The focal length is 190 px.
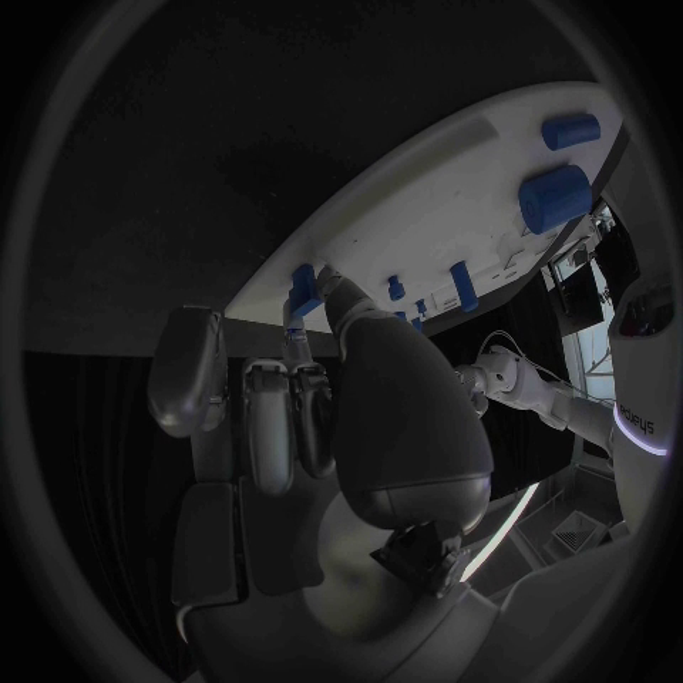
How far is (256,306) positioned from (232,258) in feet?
0.187

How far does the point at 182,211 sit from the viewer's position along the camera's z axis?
7.2 centimetres

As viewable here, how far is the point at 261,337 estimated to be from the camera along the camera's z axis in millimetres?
256

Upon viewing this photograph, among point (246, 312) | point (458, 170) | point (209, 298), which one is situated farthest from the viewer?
point (246, 312)

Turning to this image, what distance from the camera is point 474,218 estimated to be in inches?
3.97

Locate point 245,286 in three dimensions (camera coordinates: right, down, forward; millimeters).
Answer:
(-74, -35, 144)

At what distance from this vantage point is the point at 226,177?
0.068 meters

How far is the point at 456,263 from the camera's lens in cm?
15.6

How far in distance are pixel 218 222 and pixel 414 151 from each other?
0.352 ft

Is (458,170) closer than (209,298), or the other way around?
(458,170)

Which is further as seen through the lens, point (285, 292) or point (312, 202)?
point (285, 292)

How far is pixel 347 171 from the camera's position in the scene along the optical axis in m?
0.084

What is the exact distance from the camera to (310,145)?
0.069 meters

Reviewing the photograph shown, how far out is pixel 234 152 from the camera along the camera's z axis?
6.0 centimetres

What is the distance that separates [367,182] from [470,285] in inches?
5.09

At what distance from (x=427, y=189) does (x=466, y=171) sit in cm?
2.2

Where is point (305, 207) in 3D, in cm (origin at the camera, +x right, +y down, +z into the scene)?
(-1.8, -6.1, 9.8)

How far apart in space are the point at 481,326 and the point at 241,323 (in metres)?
1.542

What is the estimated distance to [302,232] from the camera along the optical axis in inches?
4.27

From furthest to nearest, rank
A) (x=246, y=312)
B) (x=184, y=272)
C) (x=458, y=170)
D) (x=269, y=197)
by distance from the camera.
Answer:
1. (x=246, y=312)
2. (x=184, y=272)
3. (x=269, y=197)
4. (x=458, y=170)

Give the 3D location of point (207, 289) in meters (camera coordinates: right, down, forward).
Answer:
(-0.104, -0.033, 0.132)

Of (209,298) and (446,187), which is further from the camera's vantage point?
(209,298)
